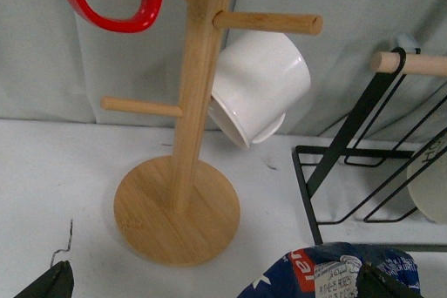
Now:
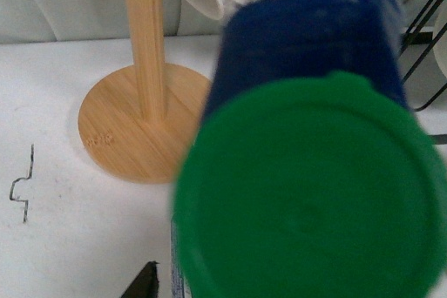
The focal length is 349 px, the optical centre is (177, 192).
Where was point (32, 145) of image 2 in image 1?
[71, 220]
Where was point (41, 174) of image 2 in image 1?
[78, 248]
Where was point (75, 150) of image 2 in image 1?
[108, 228]
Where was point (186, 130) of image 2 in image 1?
[205, 221]
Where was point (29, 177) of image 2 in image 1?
[67, 249]
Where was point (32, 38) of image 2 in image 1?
[77, 121]
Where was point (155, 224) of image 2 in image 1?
out of view
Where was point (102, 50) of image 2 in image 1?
[135, 136]
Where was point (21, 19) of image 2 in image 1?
[72, 108]
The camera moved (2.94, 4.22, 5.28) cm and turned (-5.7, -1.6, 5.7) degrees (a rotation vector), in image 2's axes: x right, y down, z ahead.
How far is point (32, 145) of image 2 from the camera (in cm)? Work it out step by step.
Same point in image 1: (71, 220)
Lens distortion: small
With the camera's turn undone = (71, 220) rotated by (5.7, 1.6, -5.7) degrees = (84, 195)
Shift in x = 84 - 32 = 52 px
Pixels from centre = 84 - 177 = -93 px
Depth = (focal length * move right - pixels from centre * move ahead) / shift = (349 * 2.94 - (-93) * 5.28) / 52 = (1026.06 - (-491.04)) / 52 = 1517.1 / 52 = 29.2 cm
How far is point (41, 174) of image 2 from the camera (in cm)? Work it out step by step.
Same point in image 1: (78, 248)
Lens distortion: small
With the camera's turn undone = (78, 248) rotated by (5.7, 1.6, -5.7) degrees = (94, 221)
Shift in x = 94 - 41 = 53 px
Pixels from centre = 94 - 177 = -83 px
Depth = (focal length * move right - pixels from centre * move ahead) / shift = (349 * 2.94 - (-83) * 5.28) / 53 = (1026.06 - (-438.24)) / 53 = 1464.3 / 53 = 27.6 cm
